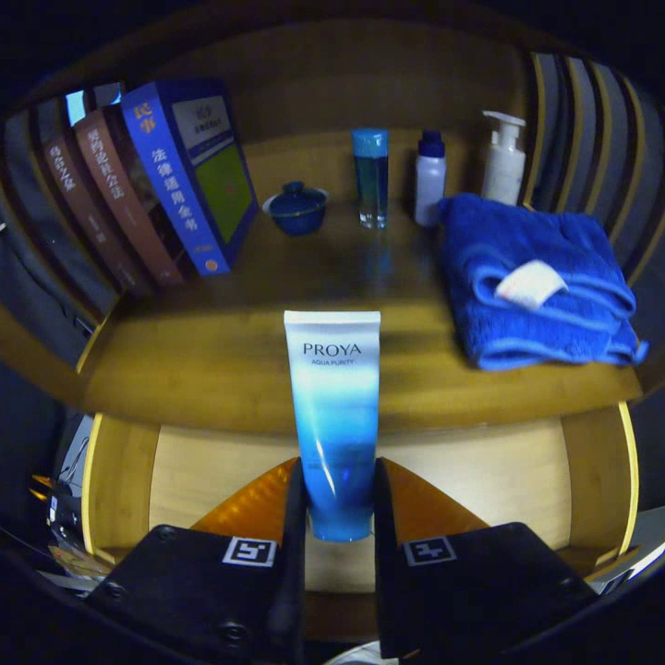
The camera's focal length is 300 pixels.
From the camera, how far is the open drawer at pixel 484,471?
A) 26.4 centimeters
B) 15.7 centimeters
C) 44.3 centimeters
A)
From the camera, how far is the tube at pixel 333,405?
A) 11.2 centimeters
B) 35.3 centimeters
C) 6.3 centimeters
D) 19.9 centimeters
A)
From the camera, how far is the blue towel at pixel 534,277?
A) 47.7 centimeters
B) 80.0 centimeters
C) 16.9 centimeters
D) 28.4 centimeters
C)
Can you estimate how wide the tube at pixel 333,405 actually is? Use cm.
3.2 centimeters
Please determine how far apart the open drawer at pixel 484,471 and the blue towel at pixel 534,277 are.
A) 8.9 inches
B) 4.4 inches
A)
